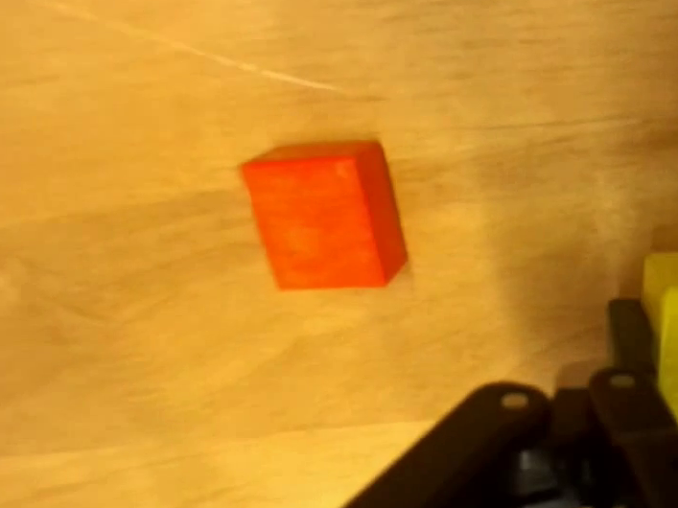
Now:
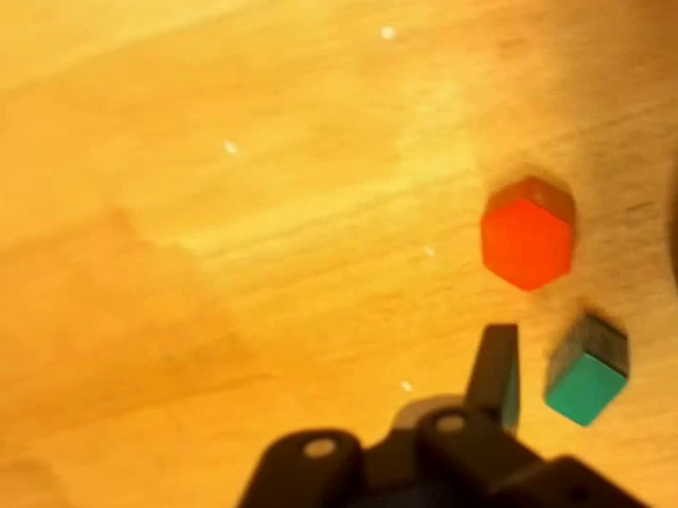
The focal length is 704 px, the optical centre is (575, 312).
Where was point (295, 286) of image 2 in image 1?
out of view
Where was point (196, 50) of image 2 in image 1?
out of view
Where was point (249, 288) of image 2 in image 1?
out of view
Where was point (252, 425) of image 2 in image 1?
out of view
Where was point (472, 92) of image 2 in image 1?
out of view
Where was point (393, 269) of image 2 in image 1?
out of view
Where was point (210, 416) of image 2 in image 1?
out of view
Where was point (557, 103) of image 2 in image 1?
out of view
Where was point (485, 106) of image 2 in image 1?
out of view
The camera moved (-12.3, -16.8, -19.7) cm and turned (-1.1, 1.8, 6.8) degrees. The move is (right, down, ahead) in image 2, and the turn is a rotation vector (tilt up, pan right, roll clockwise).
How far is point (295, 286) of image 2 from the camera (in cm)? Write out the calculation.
Same point in image 1: out of view, so can't triangulate
Depth ≈ 31.3 cm
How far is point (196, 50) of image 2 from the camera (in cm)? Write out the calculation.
Same point in image 1: out of view, so can't triangulate
Depth ≈ 27.0 cm
